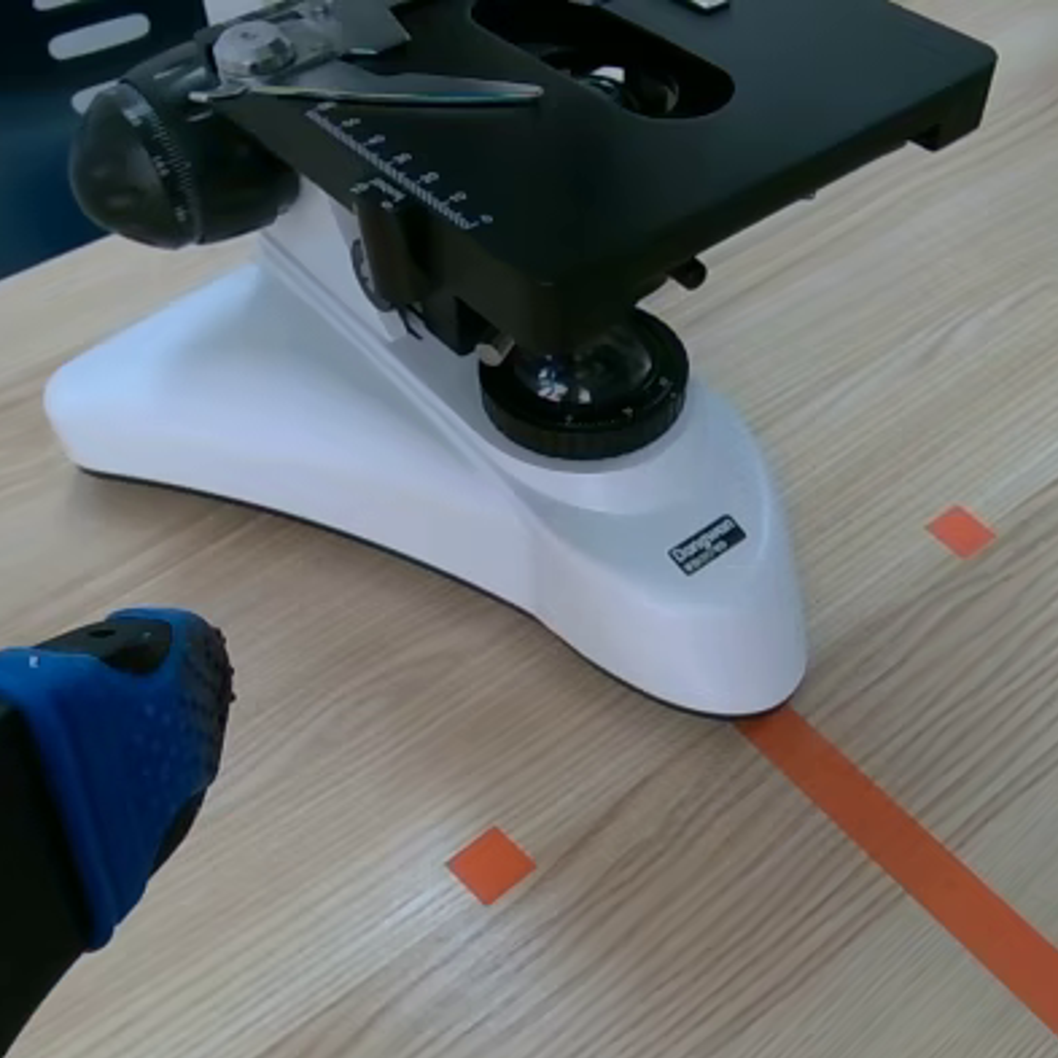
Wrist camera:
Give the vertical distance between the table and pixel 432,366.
74 mm
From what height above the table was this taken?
296 mm
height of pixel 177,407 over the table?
50 mm
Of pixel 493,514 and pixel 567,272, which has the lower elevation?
pixel 493,514
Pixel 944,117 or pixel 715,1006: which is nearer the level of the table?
pixel 715,1006
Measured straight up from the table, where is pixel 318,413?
59 mm
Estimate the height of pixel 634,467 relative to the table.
73 mm
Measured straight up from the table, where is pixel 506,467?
69 mm
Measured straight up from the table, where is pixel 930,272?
0 mm
